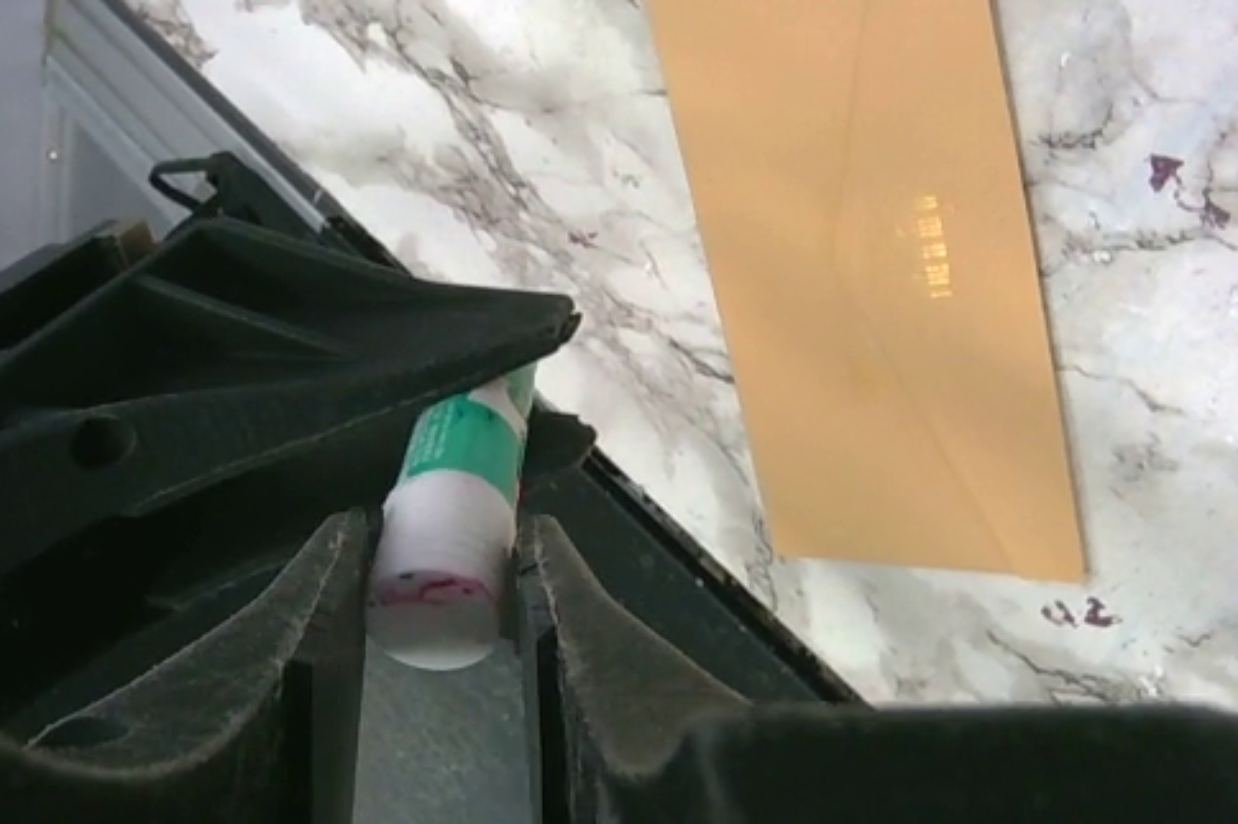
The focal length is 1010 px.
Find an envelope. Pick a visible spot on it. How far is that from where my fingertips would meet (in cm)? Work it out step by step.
Where the fingertips would meet: pixel (456, 533), depth: about 14.9 cm
Envelope: pixel (827, 29), depth: about 30.7 cm
Forward = object depth - fingertip depth = 30.7 - 14.9 = 15.8 cm
Right of the fingertips: about 10.8 cm
Down from the fingertips: about -13.4 cm
Distance = sqrt(forward^2 + right^2 + down^2) = sqrt(15.8^2 + 10.8^2 + (-13.4)^2) = 23.4 cm
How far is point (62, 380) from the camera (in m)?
0.168
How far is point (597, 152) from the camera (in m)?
0.385
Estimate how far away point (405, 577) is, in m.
0.137
